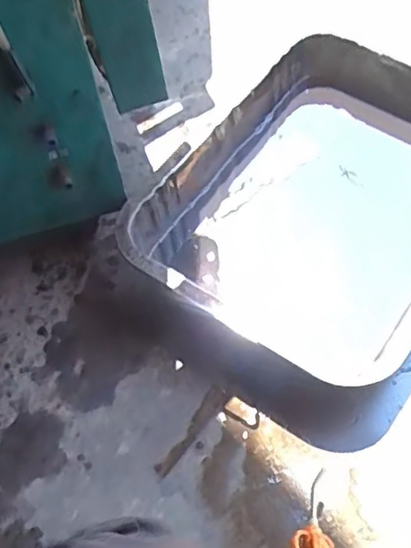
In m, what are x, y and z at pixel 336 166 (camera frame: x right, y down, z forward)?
(0.193, -0.154, 0.846)

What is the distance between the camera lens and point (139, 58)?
63.3cm

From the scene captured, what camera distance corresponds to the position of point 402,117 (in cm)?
87.6

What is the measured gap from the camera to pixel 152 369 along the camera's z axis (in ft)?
2.32

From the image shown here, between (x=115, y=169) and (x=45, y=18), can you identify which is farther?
(x=115, y=169)

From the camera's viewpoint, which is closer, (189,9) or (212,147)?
(212,147)

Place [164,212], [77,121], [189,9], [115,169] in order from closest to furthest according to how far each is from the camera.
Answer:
[77,121] < [115,169] < [164,212] < [189,9]

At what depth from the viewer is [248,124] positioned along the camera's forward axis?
0.86m

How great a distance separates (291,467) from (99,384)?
0.26 m

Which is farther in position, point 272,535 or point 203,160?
point 203,160

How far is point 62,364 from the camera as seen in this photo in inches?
28.40

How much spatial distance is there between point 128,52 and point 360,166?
1.255ft

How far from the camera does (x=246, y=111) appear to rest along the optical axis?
84.2 centimetres

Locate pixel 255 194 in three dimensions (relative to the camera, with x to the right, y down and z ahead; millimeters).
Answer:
(72, -110, 821)

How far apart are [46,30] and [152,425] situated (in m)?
0.43

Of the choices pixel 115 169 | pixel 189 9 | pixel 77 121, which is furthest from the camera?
pixel 189 9

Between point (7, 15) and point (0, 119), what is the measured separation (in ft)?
0.38

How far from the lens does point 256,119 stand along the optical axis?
86.5cm

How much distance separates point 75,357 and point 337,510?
372 millimetres

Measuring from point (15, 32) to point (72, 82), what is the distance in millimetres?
66

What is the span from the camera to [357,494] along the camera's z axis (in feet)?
1.98

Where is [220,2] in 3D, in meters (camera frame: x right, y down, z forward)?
(0.031, -0.520, 1.177)

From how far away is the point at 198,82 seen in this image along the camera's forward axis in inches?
38.16
